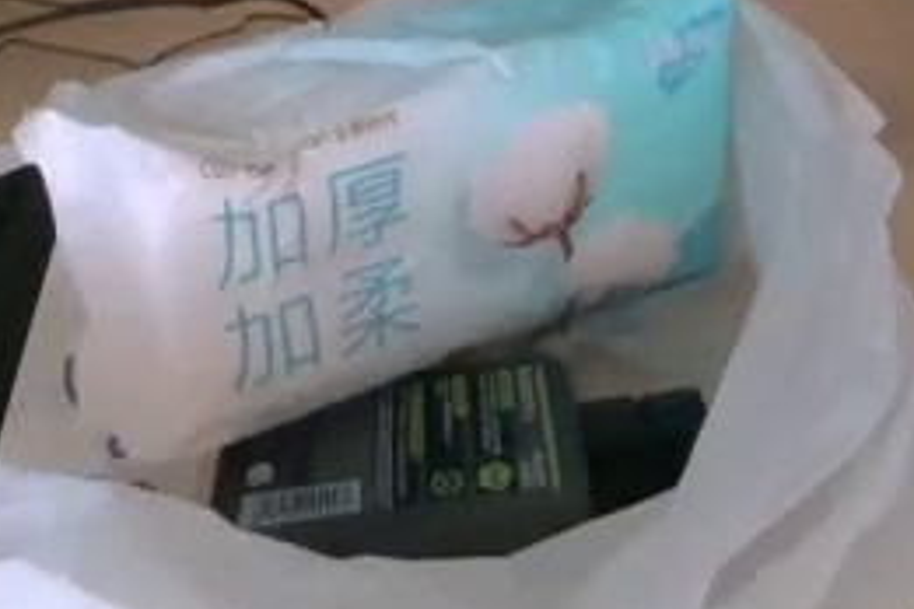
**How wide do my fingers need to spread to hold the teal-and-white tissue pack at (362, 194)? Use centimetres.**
9.4 centimetres

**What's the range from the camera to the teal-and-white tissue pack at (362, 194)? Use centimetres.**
28.1 centimetres

